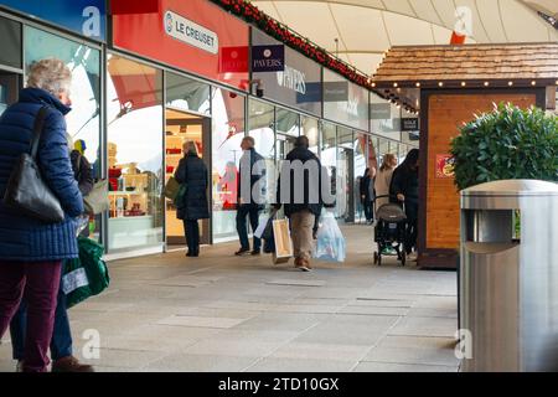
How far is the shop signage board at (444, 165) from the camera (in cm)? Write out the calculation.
Endpoints: (443, 154), (443, 177)
Physical size ~ 31.8 cm
Size in pixels = 177 - 154 = 23 px
Focal length ~ 820 px
Depth = focal length * physical size / size in pixels = 820 * 31.8 / 23 = 1133.7 cm
